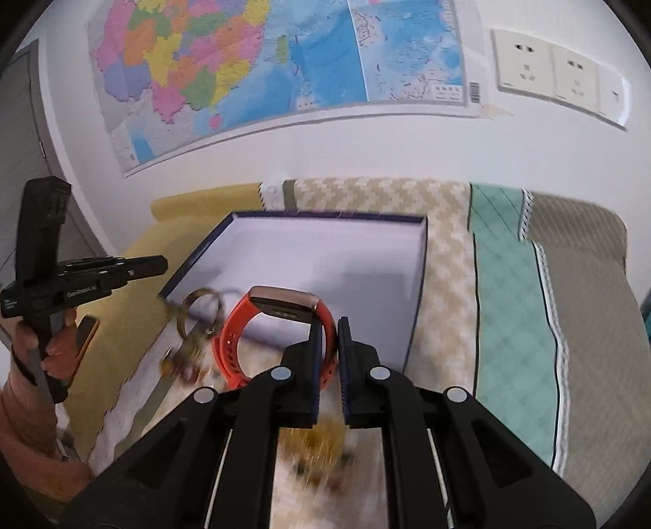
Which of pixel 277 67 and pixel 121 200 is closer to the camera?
pixel 277 67

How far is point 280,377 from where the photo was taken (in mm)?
76

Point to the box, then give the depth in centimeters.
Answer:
(326, 261), 29.2 centimeters

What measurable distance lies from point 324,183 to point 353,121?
107 mm

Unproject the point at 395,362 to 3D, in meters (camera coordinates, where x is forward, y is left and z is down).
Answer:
(0.179, -0.053, 0.078)

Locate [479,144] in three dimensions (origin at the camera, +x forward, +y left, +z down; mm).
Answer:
(263, -203, -158)

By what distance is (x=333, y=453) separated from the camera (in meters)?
0.141

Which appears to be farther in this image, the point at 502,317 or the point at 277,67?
the point at 277,67

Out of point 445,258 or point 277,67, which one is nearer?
point 445,258

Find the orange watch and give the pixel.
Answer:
(281, 322)

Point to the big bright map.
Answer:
[269, 69]

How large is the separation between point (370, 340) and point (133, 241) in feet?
3.709

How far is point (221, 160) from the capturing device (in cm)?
43.2

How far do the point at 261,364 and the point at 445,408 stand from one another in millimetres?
187

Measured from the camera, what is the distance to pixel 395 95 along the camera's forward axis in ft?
0.869

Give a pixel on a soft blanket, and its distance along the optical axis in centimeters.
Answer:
(513, 293), 20.2 centimeters

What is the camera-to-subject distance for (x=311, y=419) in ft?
0.218

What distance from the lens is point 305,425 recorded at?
0.221 ft

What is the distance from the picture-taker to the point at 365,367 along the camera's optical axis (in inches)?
3.34

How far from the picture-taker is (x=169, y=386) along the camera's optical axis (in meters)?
0.202

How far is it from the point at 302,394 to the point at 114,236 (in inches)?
57.33
